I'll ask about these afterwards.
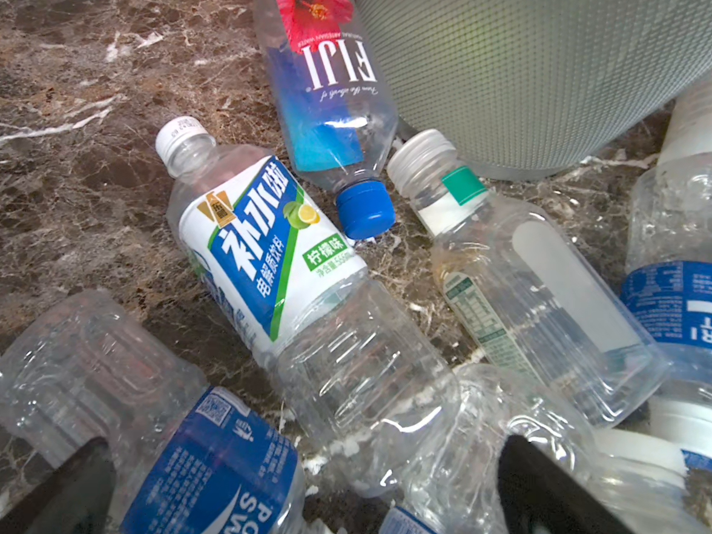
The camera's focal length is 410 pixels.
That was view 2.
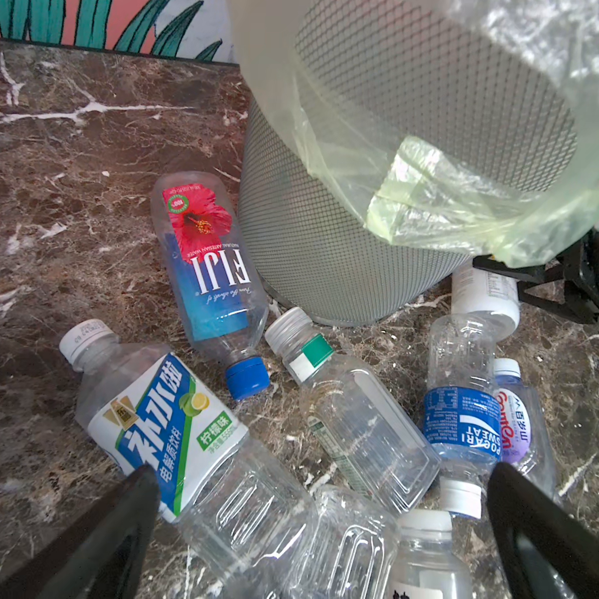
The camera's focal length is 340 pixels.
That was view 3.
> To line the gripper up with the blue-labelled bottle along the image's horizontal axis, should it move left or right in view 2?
left
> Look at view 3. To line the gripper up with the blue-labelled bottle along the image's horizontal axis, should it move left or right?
right
